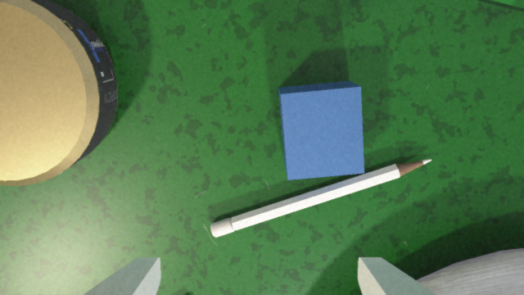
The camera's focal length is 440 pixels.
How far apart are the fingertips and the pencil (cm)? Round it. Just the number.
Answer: 10
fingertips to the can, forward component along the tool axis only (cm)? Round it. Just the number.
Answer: 7
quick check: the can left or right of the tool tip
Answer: left
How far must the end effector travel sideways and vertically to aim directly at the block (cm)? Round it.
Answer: right: 3; up: 3
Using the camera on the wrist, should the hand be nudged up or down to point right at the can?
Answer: up
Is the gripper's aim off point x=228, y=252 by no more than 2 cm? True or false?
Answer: false
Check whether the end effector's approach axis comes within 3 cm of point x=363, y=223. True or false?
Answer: false
